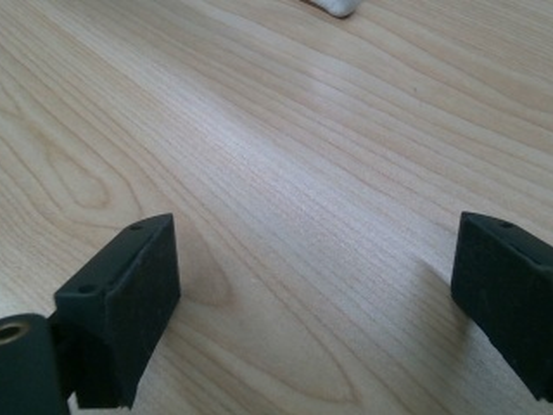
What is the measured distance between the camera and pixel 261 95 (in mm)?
140

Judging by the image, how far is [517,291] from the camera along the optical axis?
67 mm

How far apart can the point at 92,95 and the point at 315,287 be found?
10.8 centimetres

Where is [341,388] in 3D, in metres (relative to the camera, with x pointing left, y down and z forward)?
(-0.016, 0.044, 0.092)

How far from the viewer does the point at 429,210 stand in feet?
0.382

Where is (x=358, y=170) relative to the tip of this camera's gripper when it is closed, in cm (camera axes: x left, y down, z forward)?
(-1.6, -1.9, 1.2)

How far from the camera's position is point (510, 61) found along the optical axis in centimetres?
15.1

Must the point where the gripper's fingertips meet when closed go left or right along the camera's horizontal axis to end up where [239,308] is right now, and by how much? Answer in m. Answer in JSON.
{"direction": "left", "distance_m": 0.021}

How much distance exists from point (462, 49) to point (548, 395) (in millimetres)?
138

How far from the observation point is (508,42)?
0.513ft

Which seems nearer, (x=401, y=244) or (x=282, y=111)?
(x=401, y=244)

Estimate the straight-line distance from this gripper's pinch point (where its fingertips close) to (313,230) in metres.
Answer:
0.001

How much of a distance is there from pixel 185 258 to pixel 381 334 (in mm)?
58

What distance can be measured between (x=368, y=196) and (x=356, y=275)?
27mm

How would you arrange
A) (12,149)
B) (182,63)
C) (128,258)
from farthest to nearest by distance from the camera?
(182,63) → (12,149) → (128,258)

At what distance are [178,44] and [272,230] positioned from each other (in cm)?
9.4

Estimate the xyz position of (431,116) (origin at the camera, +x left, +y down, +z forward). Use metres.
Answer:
(-0.057, -0.033, 0.136)

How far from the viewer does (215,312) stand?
0.101 metres

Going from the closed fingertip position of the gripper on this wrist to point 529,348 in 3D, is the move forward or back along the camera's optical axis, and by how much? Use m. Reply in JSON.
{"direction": "back", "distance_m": 0.048}

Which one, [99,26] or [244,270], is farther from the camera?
[99,26]

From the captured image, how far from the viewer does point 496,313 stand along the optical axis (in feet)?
0.238

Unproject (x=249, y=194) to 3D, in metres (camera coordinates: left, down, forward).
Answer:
(0.008, -0.004, 0.119)

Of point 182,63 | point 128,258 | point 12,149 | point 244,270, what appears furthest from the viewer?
point 182,63

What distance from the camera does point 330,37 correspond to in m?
0.157

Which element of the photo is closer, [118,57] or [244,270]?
[244,270]

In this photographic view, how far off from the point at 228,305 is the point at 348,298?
33 millimetres

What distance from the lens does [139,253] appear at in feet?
0.232
